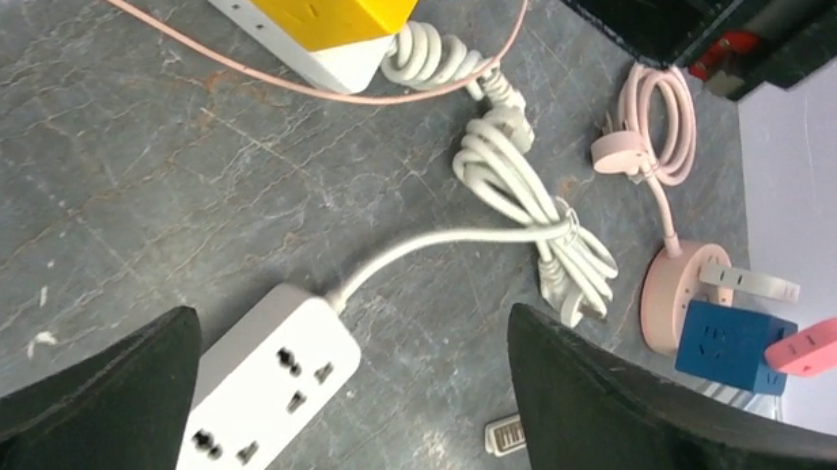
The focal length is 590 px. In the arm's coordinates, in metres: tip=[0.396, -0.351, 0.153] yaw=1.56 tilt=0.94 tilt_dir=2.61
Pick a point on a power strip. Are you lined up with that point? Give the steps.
Power strip: pixel (283, 359)
Going straight down, the gripper lands at: (180, 260)
Error right in the image ≈ 0.037 m
Error up in the image ≈ -0.046 m
Image right, in the arm's axes = (cos(yaw), sin(yaw)) = (cos(1.56), sin(1.56)) = (0.011, 1.000)
Image up, in the arm's axes = (-sin(yaw), cos(yaw)) = (-1.000, 0.011)
Move = error right · image right + error up · image up = 0.037 · (0.011, 1.000) + (-0.046) · (-1.000, 0.011) = (0.046, 0.036) m
Goal = tip + move = (0.396, -0.351) + (0.046, 0.036) = (0.442, -0.315) m
Length of the move = √(0.046² + 0.036²) = 0.058 m
Lined up (within 0.02 m)? 0.058 ≥ 0.02, so no
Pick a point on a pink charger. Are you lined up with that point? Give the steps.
Pink charger: pixel (834, 341)
Going straight down, the gripper lands at: (180, 260)
Error right in the image ≈ 0.397 m
Error up in the image ≈ -0.074 m
Image right, in the arm's axes = (cos(yaw), sin(yaw)) = (cos(1.56), sin(1.56)) = (0.011, 1.000)
Image up, in the arm's axes = (-sin(yaw), cos(yaw)) = (-1.000, 0.011)
Move = error right · image right + error up · image up = 0.397 · (0.011, 1.000) + (-0.074) · (-1.000, 0.011) = (0.078, 0.396) m
Goal = tip + move = (0.396, -0.351) + (0.078, 0.396) = (0.474, 0.045) m
Length of the move = √(0.078² + 0.396²) = 0.404 m
Lined up (within 0.02 m)? 0.404 ≥ 0.02, so no
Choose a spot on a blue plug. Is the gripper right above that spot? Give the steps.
Blue plug: pixel (727, 334)
Going straight down, the gripper lands at: (180, 260)
Error right in the image ≈ 0.395 m
Error up in the image ≈ -0.083 m
Image right, in the arm's axes = (cos(yaw), sin(yaw)) = (cos(1.56), sin(1.56)) = (0.011, 1.000)
Image up, in the arm's axes = (-sin(yaw), cos(yaw)) = (-1.000, 0.011)
Move = error right · image right + error up · image up = 0.395 · (0.011, 1.000) + (-0.083) · (-1.000, 0.011) = (0.087, 0.394) m
Goal = tip + move = (0.396, -0.351) + (0.087, 0.394) = (0.483, 0.043) m
Length of the move = √(0.087² + 0.394²) = 0.403 m
Lined up (within 0.02 m)? 0.403 ≥ 0.02, so no
